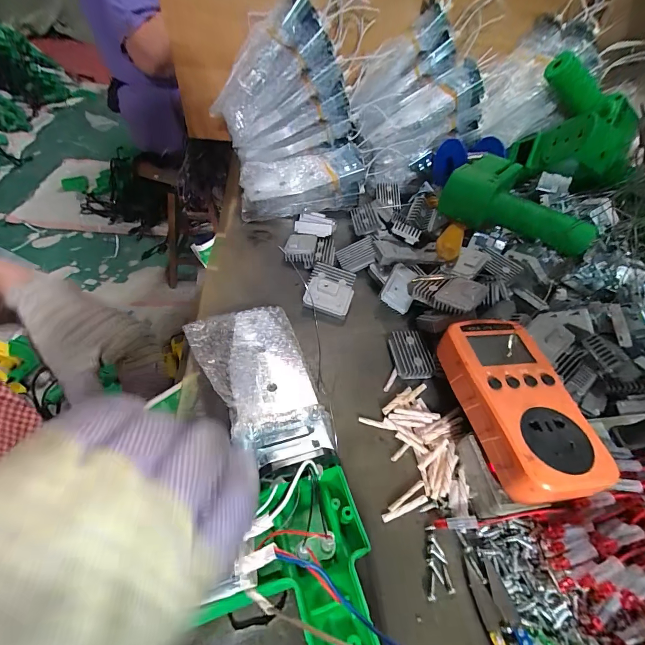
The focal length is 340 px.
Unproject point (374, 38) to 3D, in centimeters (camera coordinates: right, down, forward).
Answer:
(8.0, -43.4, 51.5)

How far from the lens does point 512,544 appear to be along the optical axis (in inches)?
8.61

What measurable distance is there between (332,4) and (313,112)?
0.123 m

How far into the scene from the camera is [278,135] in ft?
1.443

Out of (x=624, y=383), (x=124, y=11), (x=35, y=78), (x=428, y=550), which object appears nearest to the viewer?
(x=428, y=550)

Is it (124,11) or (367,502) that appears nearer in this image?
(367,502)

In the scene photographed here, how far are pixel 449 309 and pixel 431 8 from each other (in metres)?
0.439

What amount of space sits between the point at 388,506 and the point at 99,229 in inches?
67.87

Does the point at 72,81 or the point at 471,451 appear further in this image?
the point at 72,81

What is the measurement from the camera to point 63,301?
26.5 centimetres

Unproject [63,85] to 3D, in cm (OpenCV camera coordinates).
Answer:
(-150.1, -137.8, 195.9)

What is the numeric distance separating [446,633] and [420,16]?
26.39 inches

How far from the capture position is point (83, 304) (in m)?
0.268

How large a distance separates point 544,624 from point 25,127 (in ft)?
8.386

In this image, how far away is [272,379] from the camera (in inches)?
10.37

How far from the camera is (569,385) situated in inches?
10.28

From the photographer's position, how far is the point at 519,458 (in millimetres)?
198

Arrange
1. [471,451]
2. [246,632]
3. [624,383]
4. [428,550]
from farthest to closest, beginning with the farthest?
1. [624,383]
2. [471,451]
3. [428,550]
4. [246,632]

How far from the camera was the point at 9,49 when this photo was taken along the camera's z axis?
1800 mm

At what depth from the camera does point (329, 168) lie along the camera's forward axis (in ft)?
1.424

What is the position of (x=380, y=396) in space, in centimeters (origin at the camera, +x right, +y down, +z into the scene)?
(4.9, 6.3, 28.8)

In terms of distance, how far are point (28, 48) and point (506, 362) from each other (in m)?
2.830

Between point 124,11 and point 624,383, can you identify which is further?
point 124,11
